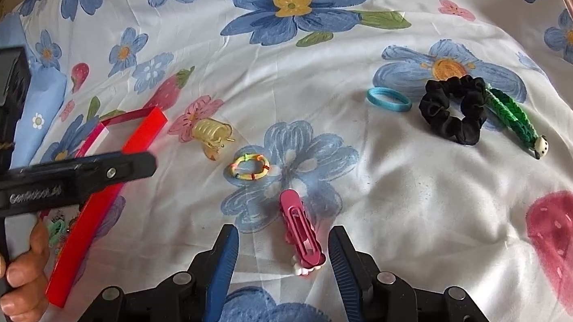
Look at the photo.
Question: In the frame, is the red clip to the right or to the left of the black scrunchie?
Answer: Left

Question: I'm curious, is the red clip wider than 4 centimeters? (Y/N)
Answer: N

Question: Which direction on screen, down or up, brings the black scrunchie to the red clip?
Answer: Down

